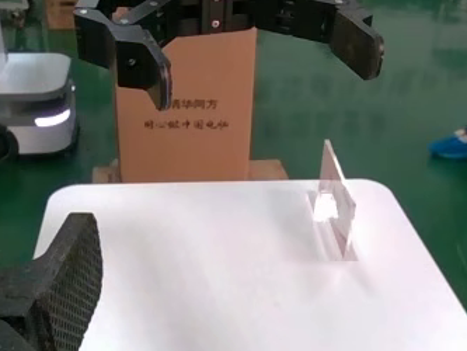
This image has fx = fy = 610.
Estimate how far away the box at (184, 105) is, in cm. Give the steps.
Real span ≈ 35.6 cm
Endpoints: (115, 107), (252, 104)
Span in the image = sqrt((252 - 115)^2 + (107 - 104)^2) = 137 px
Depth = focal length * real span / span in the image = 610 * 35.6 / 137 = 158.5 cm
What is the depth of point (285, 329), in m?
0.75
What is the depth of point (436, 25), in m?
3.92
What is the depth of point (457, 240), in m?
2.07
